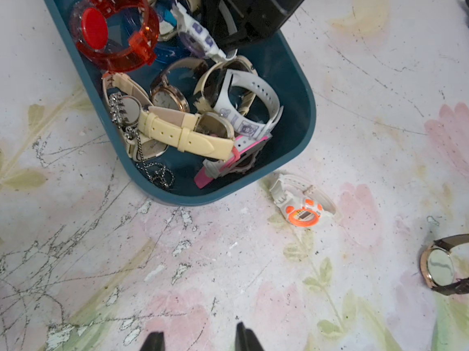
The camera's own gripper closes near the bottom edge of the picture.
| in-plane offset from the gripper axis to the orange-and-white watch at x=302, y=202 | 0.091 meters right, then 0.030 meters down |
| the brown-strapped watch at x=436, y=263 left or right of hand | right |
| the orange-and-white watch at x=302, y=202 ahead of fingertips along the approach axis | 0.151 meters |
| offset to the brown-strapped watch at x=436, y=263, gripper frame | 0.263 meters right, then 0.117 meters down, then 0.176 meters forward |
